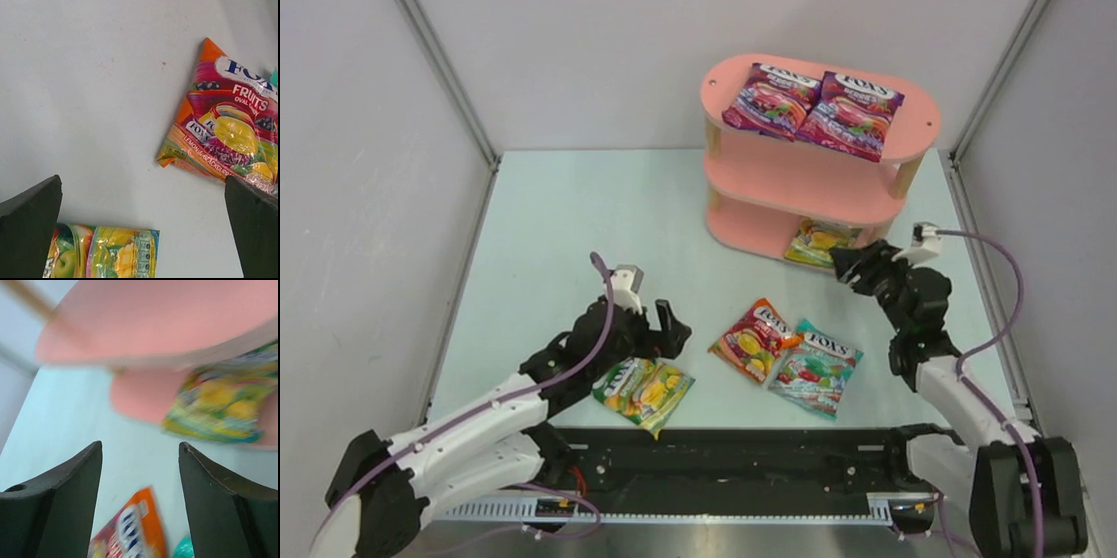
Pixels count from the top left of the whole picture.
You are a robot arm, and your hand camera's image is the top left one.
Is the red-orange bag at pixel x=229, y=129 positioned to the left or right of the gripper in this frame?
Right
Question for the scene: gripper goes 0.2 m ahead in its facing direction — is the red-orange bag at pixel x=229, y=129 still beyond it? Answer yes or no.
No
